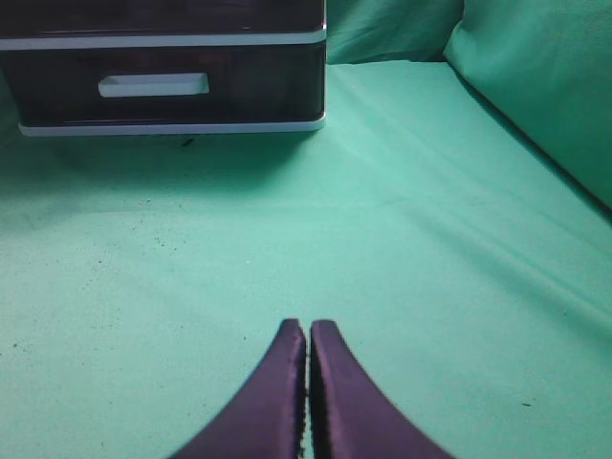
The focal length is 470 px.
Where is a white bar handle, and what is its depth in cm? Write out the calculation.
Pixel: (166, 83)
Edges: (98, 86), (207, 83)
Size in the image = √((207 - 98)² + (86 - 83)²) = 109 px
Physical size ≈ 9.5 cm
Depth = focal length × physical size / size in the image = 470 × 9.5 / 109 = 41.0 cm
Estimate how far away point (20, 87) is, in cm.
43.5
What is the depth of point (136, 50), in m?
0.415
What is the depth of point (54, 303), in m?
0.289
